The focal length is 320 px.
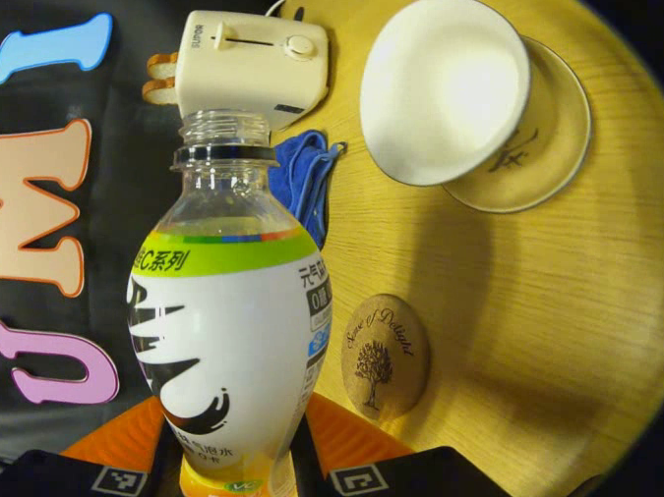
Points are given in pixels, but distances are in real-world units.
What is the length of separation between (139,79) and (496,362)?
64.5cm

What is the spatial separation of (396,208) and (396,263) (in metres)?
0.04

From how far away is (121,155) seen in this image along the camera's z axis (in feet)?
1.42

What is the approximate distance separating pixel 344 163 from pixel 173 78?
23.1 centimetres

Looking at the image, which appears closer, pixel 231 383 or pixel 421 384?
pixel 231 383

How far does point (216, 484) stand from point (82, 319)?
0.58m

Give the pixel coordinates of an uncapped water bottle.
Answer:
(228, 333)

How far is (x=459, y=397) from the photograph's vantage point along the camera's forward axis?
0.12 metres

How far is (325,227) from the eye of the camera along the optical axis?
29.1 centimetres

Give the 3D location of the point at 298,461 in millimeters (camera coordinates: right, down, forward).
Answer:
(-5, 81, 84)

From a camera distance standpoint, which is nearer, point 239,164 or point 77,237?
point 239,164

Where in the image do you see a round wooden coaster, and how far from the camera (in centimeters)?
[386, 356], 17.2 centimeters

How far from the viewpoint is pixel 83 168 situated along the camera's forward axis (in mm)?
403

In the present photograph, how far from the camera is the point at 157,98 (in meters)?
0.31

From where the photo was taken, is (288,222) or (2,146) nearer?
(288,222)

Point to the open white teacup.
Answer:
(445, 85)

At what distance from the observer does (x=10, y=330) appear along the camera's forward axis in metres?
0.38

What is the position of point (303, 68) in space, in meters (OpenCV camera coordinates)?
(-0.014, -0.202, 0.265)

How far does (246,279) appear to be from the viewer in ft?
0.23

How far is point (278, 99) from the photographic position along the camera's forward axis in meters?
0.29
